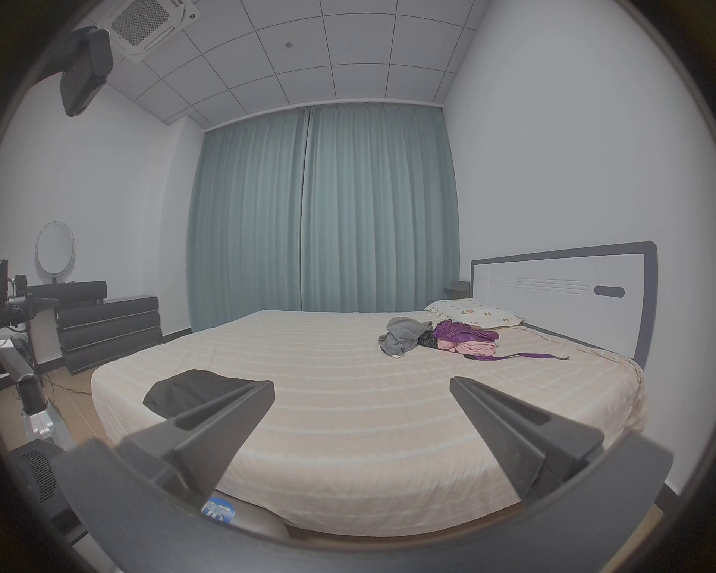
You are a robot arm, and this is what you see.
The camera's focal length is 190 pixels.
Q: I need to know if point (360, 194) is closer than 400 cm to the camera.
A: Yep.
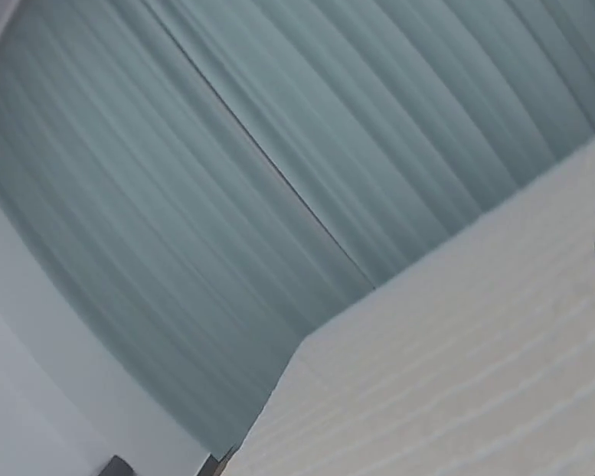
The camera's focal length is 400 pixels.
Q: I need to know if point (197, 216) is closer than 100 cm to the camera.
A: Nope.
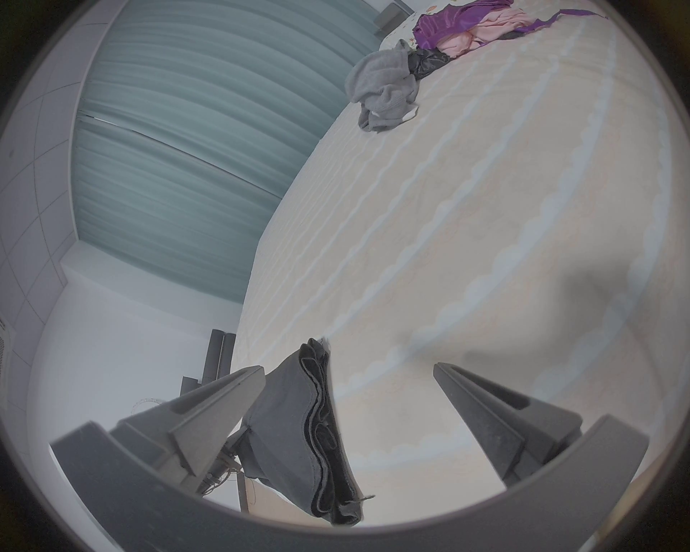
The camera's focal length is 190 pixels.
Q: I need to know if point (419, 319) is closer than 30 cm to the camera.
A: Yep.
